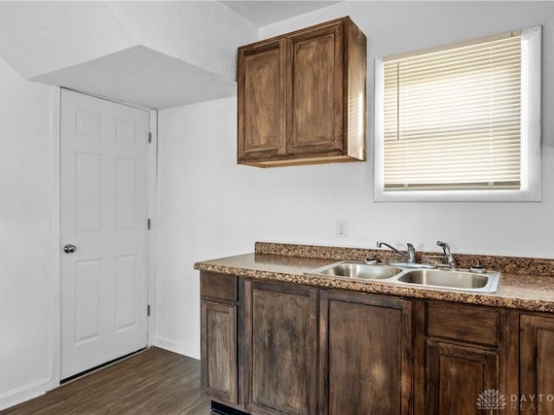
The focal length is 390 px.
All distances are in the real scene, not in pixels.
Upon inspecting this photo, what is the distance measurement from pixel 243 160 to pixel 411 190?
1.10m

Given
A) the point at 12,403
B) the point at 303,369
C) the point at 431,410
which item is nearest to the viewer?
the point at 431,410

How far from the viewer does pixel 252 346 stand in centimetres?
221

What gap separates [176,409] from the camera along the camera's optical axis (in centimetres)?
247

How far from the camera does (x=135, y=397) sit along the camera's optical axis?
2.61m

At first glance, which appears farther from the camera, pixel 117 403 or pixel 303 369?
pixel 117 403

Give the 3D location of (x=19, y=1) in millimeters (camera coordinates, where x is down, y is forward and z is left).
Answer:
(-1114, 2095, 1388)

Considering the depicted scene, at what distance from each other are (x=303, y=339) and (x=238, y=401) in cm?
60

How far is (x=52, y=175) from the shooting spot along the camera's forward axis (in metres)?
2.75

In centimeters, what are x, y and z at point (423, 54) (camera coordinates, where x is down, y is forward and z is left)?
(-92, 236, -88)

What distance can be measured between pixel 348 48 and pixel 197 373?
2521 millimetres

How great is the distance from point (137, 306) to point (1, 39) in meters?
2.22

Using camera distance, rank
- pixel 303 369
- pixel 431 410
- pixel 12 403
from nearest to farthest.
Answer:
pixel 431 410 < pixel 303 369 < pixel 12 403

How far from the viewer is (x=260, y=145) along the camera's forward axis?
2565 mm

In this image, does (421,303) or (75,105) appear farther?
(75,105)

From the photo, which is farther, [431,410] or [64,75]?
[64,75]

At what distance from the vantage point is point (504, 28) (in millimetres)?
2142

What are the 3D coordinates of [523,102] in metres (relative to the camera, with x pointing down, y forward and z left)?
(-0.56, 2.09, -1.31)

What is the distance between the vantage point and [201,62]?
247 cm

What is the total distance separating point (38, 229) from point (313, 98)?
6.76 feet

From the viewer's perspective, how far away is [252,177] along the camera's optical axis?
300 centimetres

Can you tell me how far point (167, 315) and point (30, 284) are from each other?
1173 mm

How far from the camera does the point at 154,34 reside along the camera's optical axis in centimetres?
216
